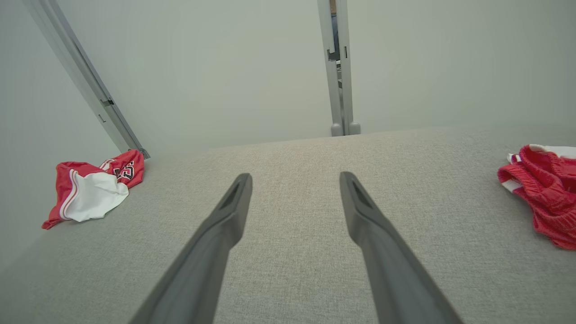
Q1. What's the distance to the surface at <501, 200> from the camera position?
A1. I'd estimate 26.3 cm.

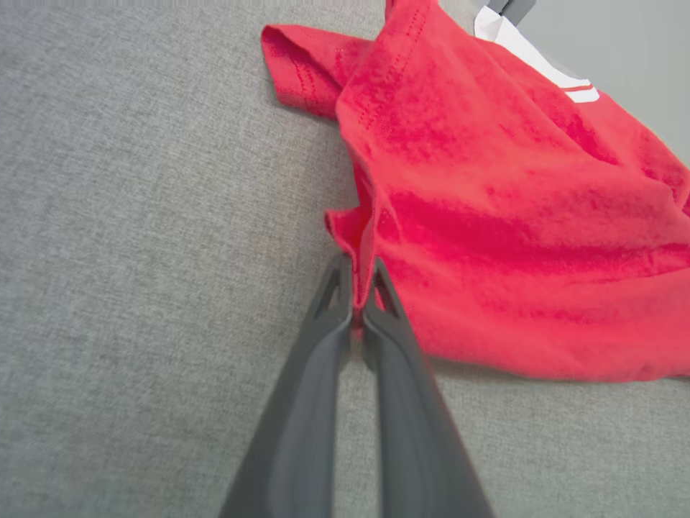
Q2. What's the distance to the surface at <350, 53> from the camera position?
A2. I'd estimate 16.3 cm.

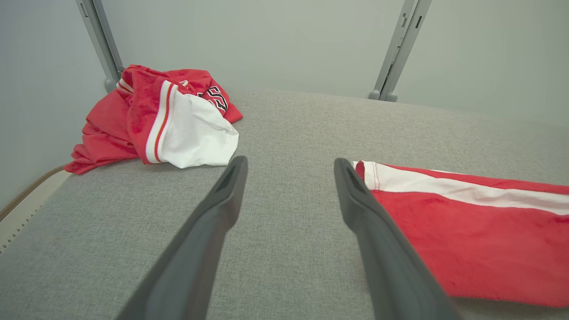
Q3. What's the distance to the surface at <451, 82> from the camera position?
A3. I'd estimate 78.4 cm.

